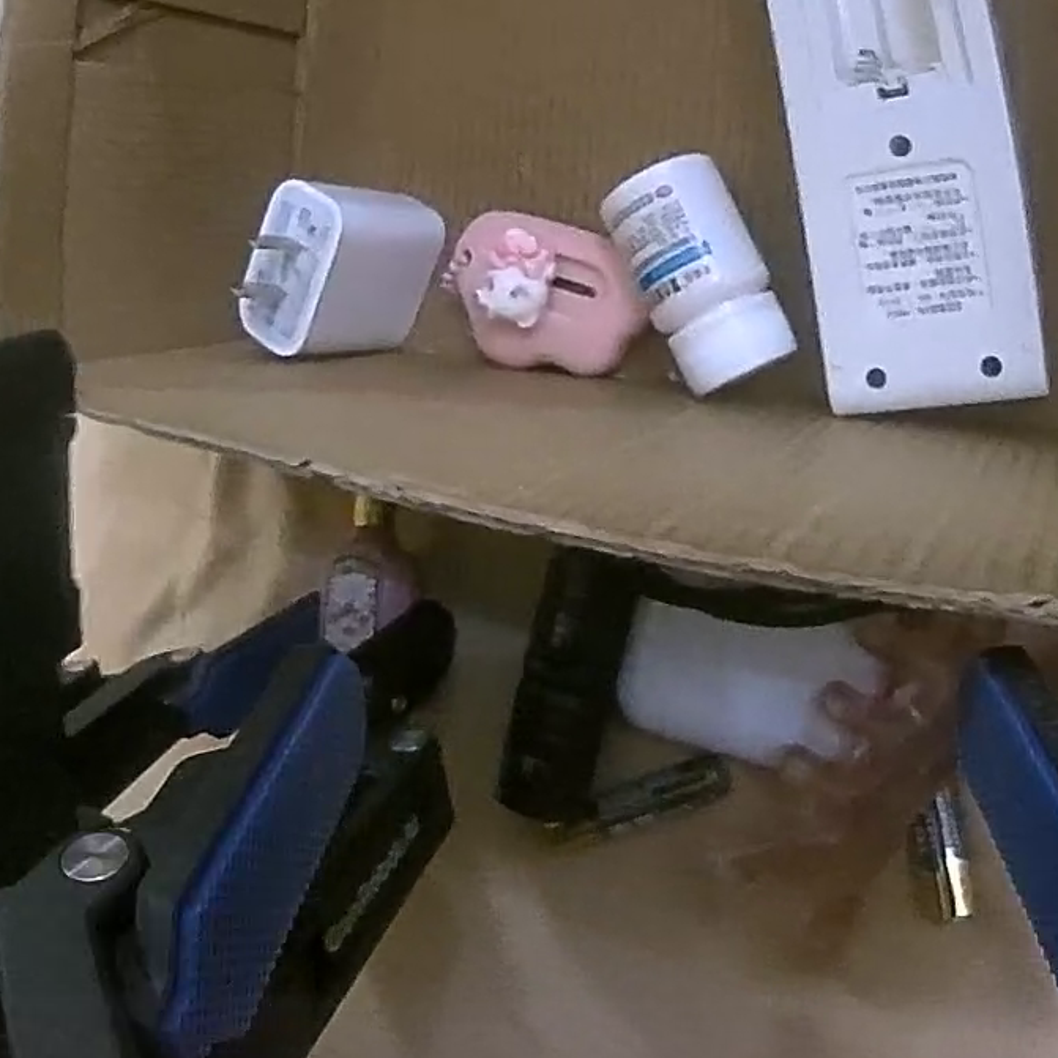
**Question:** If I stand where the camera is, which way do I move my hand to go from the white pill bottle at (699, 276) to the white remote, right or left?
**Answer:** right

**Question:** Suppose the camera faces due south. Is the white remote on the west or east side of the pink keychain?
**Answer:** west

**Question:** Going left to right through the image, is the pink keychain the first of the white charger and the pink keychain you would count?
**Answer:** no

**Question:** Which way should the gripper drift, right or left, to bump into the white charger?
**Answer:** left

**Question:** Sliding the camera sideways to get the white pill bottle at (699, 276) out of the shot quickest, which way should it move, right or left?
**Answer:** left

